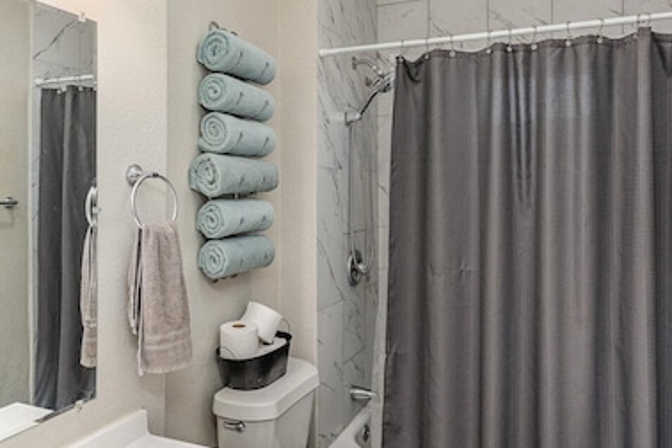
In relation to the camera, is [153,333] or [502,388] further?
[502,388]

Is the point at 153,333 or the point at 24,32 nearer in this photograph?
the point at 24,32

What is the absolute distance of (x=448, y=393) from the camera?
6.59 feet

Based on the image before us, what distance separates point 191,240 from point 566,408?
1.32 metres

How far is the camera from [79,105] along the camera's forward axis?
1.22 meters

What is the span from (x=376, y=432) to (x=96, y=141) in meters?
1.84

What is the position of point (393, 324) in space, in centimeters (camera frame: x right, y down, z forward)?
(21, 37, 210)

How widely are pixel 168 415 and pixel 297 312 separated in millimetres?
667

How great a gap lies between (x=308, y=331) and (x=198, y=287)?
583 millimetres

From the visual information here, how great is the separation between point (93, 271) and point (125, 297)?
0.12 meters

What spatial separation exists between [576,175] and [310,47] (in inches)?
42.7

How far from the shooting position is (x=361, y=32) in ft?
8.44

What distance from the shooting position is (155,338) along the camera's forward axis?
1.37 metres

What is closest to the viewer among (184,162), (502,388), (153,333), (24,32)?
(24,32)

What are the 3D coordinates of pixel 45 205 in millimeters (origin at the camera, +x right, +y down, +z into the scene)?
(-621, -43, 1173)

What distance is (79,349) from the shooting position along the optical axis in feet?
4.14

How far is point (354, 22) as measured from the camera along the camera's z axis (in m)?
2.48

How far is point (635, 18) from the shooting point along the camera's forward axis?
171cm

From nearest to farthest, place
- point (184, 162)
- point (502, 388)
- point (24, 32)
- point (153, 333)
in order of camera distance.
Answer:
1. point (24, 32)
2. point (153, 333)
3. point (184, 162)
4. point (502, 388)

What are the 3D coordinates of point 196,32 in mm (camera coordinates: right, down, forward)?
(-438, -601, 1674)

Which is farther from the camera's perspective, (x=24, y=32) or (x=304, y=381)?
(x=304, y=381)

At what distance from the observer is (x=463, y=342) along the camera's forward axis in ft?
6.58

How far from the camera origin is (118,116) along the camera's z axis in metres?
1.33
